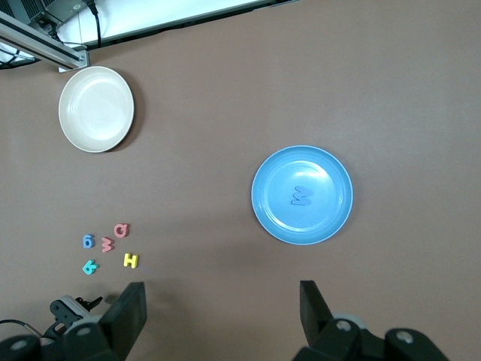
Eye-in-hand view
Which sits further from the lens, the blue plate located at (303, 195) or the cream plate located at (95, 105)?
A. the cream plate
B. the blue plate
A. the cream plate
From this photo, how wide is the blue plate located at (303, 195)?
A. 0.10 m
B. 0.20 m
B. 0.20 m
